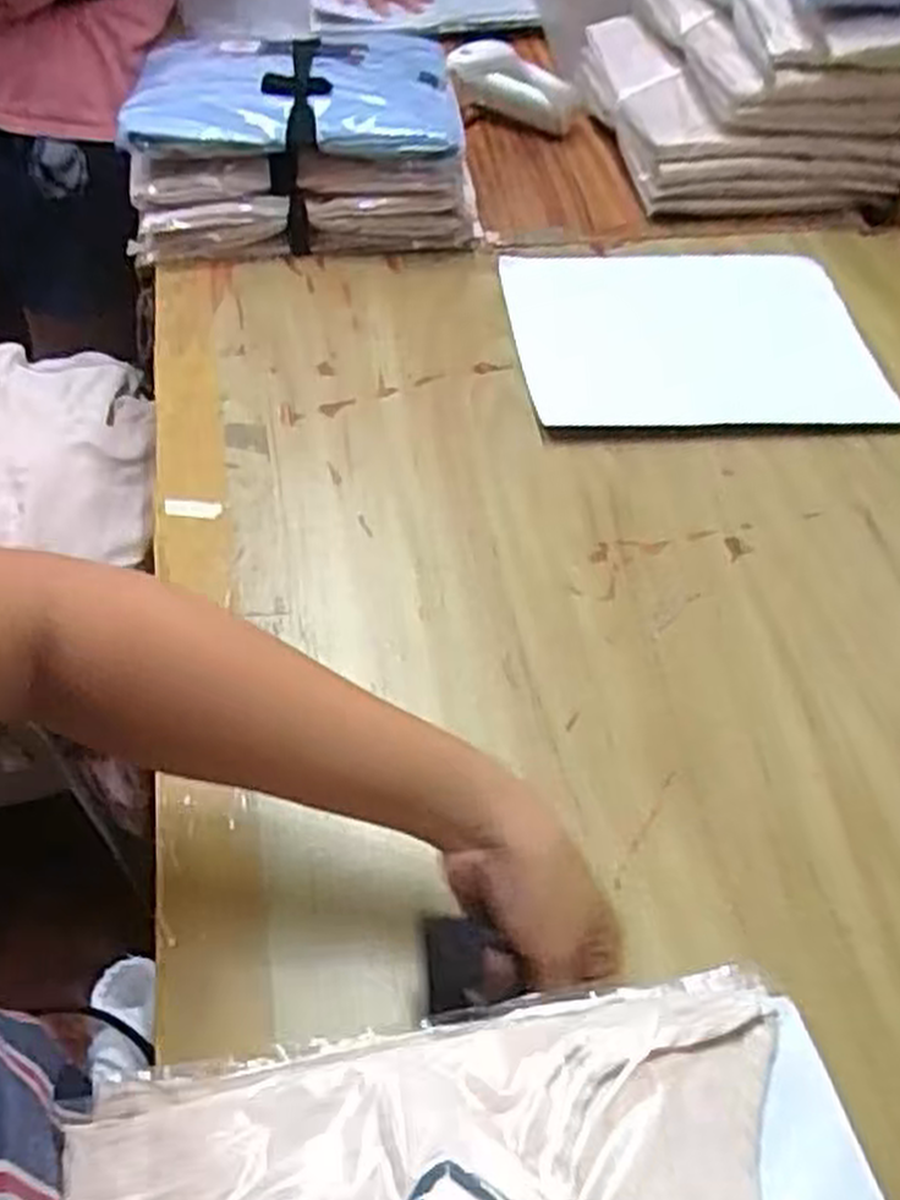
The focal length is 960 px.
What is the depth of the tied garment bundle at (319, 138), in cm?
76.5
